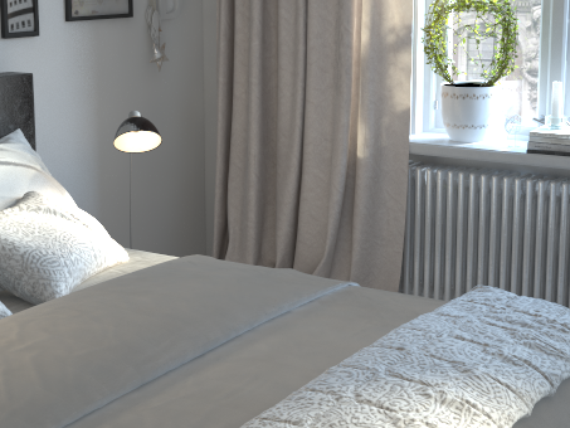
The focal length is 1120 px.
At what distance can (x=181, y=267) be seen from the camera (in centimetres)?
308

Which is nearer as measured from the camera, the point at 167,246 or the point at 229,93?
the point at 229,93

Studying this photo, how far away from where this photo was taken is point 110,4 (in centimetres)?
425

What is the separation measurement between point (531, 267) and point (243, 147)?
1.21 m

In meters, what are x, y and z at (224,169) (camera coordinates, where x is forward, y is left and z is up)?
(4.49, 0.24, 0.18)

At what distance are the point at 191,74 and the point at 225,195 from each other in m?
0.58

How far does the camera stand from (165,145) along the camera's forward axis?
466 cm

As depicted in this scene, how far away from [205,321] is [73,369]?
1.34ft

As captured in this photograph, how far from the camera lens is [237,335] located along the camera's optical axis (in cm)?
265

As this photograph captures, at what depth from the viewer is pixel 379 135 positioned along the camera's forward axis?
164 inches

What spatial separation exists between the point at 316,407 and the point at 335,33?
7.68ft

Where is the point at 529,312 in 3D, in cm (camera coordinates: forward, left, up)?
(266, -58, -23)

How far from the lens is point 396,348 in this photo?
7.79ft

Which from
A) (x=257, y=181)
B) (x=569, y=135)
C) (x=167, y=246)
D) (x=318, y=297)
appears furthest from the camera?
(x=167, y=246)

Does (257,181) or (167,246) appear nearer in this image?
(257,181)

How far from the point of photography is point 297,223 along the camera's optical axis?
4426mm

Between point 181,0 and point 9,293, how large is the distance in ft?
6.35

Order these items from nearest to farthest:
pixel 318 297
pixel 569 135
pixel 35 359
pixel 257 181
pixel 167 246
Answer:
pixel 35 359
pixel 318 297
pixel 569 135
pixel 257 181
pixel 167 246

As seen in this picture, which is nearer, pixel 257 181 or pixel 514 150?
pixel 514 150

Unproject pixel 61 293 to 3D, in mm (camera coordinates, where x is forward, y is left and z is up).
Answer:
(2906, 582, -207)

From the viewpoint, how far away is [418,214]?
13.9ft

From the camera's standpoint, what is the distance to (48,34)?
13.1 ft

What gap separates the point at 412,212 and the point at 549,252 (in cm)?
56
